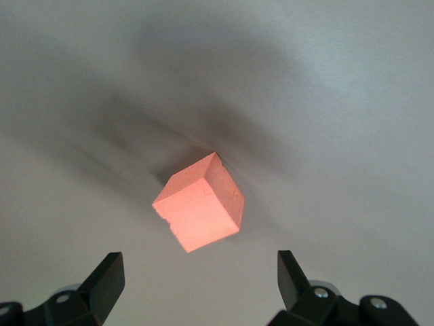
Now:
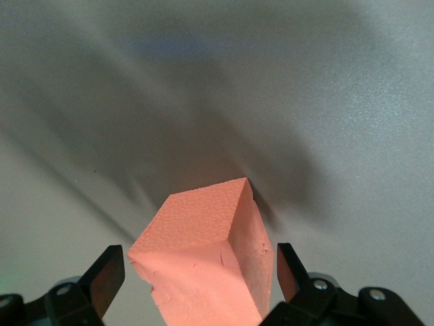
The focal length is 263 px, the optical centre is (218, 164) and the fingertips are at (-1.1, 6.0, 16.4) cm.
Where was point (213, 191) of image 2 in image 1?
[196, 164]
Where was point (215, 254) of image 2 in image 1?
[200, 188]
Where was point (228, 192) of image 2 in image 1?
[204, 161]
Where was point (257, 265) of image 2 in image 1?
[229, 199]
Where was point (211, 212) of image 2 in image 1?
[196, 172]
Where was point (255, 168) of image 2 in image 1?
[220, 146]
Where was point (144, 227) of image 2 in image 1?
[160, 193]
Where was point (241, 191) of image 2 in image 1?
[212, 158]
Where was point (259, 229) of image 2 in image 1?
[229, 182]
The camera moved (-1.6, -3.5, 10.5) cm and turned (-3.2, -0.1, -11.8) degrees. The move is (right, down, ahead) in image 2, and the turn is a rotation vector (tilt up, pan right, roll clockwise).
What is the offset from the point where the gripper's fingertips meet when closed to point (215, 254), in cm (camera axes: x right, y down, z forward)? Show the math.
Same point in image 1: (200, 188)
Lens distortion: small
With the camera's turn undone = (200, 188) rotated by (3.2, 0.1, 11.8) degrees = (198, 169)
Disparity in y = 169 - 254 = -85 px
Pixels from centre = 169 - 164 = 5 px
Depth = (focal length * move down - pixels from centre * move ahead) / disparity = (263 * (-3.5) - 5 * 10.5) / (-85) = (-920.5 - 52.5) / (-85) = -973 / (-85) = 11.4 cm
Right of the camera = (x - centre x) * depth / focal length = (215 - 218) * 11.4 / 263 = -0.1 cm
Down from the camera = (y - centre y) * depth / focal length = (254 - 164) * 11.4 / 263 = 3.9 cm
From the fingertips = (right, down, depth) - fingertips = (-0.1, 3.9, 11.4) - (-1.1, 6.0, 16.4) = (1.0, -2.1, -5.0) cm
Would the fingertips close on that exact spot? no
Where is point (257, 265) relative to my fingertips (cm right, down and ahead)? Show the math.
Same point in image 1: (229, 199)
Lens distortion: small
With the camera's turn undone = (229, 199) rotated by (3.2, 0.1, 11.8) degrees = (224, 186)
Disparity in y = 186 - 265 = -79 px
Pixels from centre = 186 - 164 = 22 px
Depth = (focal length * move down - pixels from centre * move ahead) / disparity = (263 * (-3.5) - 22 * 10.5) / (-79) = (-920.5 - 231) / (-79) = -1151.5 / (-79) = 14.6 cm
Right of the camera = (x - centre x) * depth / focal length = (257 - 218) * 14.6 / 263 = 2.2 cm
Down from the camera = (y - centre y) * depth / focal length = (265 - 164) * 14.6 / 263 = 5.6 cm
From the fingertips = (right, down, depth) - fingertips = (2.2, 5.6, 14.6) - (-1.1, 6.0, 16.4) = (3.3, -0.4, -1.8) cm
Would the fingertips close on that exact spot? maybe
